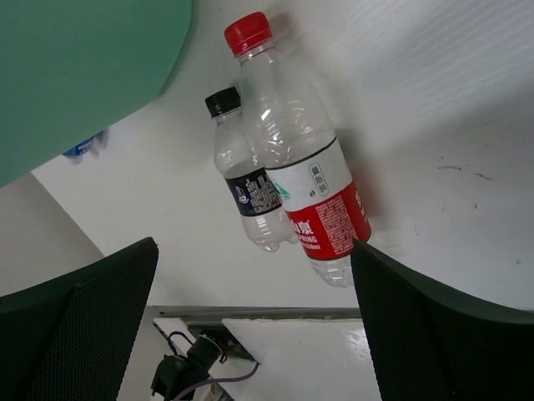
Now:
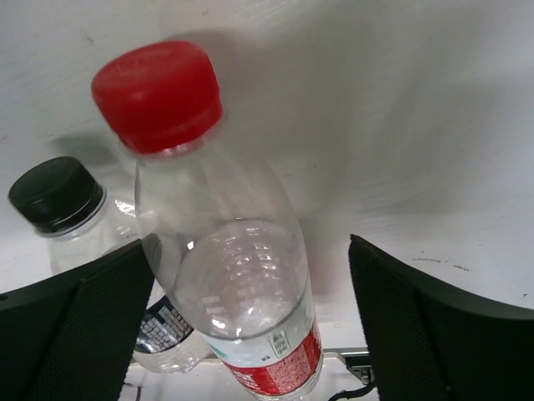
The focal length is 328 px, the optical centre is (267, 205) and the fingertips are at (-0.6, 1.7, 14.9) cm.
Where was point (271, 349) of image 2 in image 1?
[314, 183]
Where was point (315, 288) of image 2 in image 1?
[370, 208]
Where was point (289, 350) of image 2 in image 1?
[328, 193]
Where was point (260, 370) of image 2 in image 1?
[312, 211]
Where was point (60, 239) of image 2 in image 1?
[218, 120]
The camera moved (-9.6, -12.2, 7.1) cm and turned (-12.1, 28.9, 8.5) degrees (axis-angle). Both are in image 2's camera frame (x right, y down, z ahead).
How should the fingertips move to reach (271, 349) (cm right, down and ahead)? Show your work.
Match in image 1: (314, 183)
Lens distortion: small
Corrected for the turn = (314, 183) rotated by (12.1, -28.9, -8.5) degrees = (131, 112)
Shift in y = 112 - 349 = -237 px
Pixels from centre = 112 - 205 = -93 px
Depth = (focal length · move down - pixels from centre · move ahead) / shift = (328 · (-12.2) - (-93) · 7.1) / (-237) = (-4001.6 - (-660.3)) / (-237) = -3341.3 / (-237) = 14.1 cm
Right of the camera = (x - centre x) · depth / focal length = (271 - 267) · 14.1 / 328 = 0.2 cm
Down from the camera = (y - centre y) · depth / focal length = (349 - 205) · 14.1 / 328 = 6.2 cm
From the fingertips = (right, down, depth) - fingertips = (0.2, 6.2, 14.1) - (-0.6, 1.7, 14.9) = (0.8, 4.5, -0.8) cm
Between the fingers? no
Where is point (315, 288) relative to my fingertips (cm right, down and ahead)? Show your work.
Match in image 1: (370, 208)
Lens distortion: small
Corrected for the turn = (370, 208) rotated by (12.1, -28.9, -8.5) degrees = (195, 135)
Shift in y = 135 - 288 = -153 px
Pixels from centre = 135 - 205 = -70 px
Depth = (focal length · move down - pixels from centre · move ahead) / shift = (328 · (-12.2) - (-70) · 7.1) / (-153) = (-4001.6 - (-497)) / (-153) = -3504.6 / (-153) = 22.9 cm
Right of the camera = (x - centre x) · depth / focal length = (315 - 267) · 22.9 / 328 = 3.4 cm
Down from the camera = (y - centre y) · depth / focal length = (288 - 205) · 22.9 / 328 = 5.8 cm
From the fingertips = (right, down, depth) - fingertips = (3.4, 5.8, 22.9) - (-0.6, 1.7, 14.9) = (4.0, 4.1, 8.0) cm
Between the fingers? no
